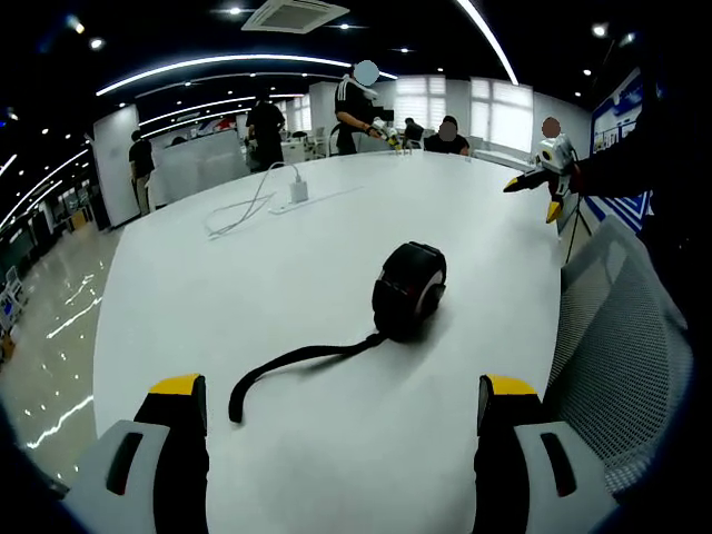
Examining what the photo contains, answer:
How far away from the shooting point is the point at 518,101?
2993 millimetres

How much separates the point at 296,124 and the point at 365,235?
6401 millimetres

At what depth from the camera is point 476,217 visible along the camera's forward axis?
50.6 cm

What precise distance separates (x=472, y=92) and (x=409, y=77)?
169.7 centimetres

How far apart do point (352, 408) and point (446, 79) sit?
6300 mm

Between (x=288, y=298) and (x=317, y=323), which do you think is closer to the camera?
(x=317, y=323)

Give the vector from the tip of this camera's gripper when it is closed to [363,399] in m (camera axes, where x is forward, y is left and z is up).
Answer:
(0.062, -0.008, -0.051)

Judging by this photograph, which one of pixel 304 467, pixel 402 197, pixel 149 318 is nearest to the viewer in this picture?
pixel 304 467

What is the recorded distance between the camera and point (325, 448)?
0.14 metres

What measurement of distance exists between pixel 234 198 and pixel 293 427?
0.71m

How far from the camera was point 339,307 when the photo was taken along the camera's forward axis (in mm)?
273

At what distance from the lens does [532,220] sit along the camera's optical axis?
519mm

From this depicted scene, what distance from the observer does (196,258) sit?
14.72 inches

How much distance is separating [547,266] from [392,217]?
1.136 feet

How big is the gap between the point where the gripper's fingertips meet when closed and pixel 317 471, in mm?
97

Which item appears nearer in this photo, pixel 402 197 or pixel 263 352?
pixel 263 352

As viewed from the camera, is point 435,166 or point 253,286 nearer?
point 253,286

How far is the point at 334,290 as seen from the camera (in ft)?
0.98

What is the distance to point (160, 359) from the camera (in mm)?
194

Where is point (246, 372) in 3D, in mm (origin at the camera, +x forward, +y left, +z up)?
(198, 100, -99)

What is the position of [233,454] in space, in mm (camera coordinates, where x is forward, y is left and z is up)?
(128, 94, -148)

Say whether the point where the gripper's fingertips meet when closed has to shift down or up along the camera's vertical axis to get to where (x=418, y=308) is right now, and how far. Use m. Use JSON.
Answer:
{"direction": "up", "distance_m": 0.024}

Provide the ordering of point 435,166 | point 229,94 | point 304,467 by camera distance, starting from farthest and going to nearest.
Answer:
point 229,94 > point 435,166 > point 304,467

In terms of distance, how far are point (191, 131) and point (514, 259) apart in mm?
6931

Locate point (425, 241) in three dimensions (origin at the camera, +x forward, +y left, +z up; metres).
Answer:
(0.401, -0.134, 0.050)

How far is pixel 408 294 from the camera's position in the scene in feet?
0.63

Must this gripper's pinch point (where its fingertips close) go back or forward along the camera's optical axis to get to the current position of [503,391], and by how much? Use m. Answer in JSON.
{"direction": "back", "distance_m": 0.034}
